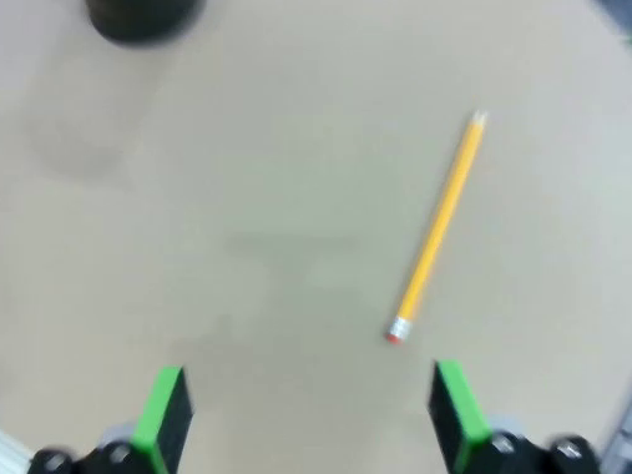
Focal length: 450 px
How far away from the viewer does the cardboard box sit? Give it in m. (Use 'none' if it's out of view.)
none
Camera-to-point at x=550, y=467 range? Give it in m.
~0.087 m
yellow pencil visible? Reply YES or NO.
YES
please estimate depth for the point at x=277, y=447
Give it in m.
~0.292 m
